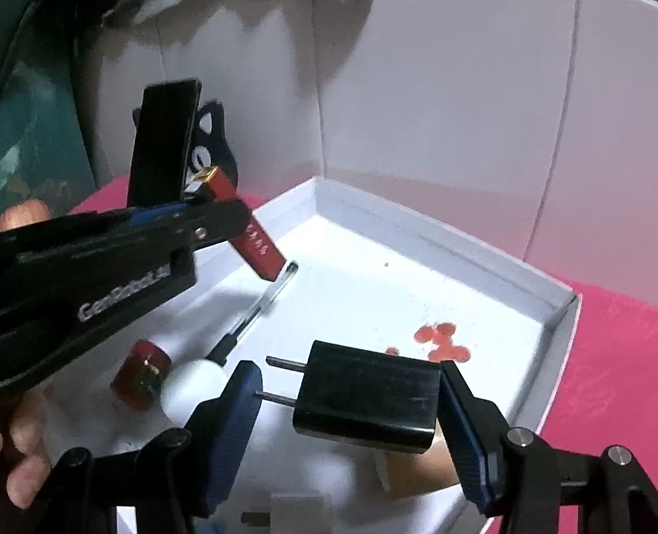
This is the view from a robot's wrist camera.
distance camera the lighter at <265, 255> 19.8 centimetres.
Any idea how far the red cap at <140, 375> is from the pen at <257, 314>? 9.7 centimetres.
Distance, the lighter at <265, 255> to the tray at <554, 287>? 19.4 centimetres.
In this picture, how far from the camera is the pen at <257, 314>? 25.8 centimetres.
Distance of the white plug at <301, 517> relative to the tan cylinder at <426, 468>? 6.1 centimetres.
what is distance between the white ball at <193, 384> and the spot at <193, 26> 32.8 centimetres.
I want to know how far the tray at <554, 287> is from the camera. 21.5 centimetres.
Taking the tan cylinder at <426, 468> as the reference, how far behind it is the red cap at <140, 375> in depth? 6.6 centimetres.
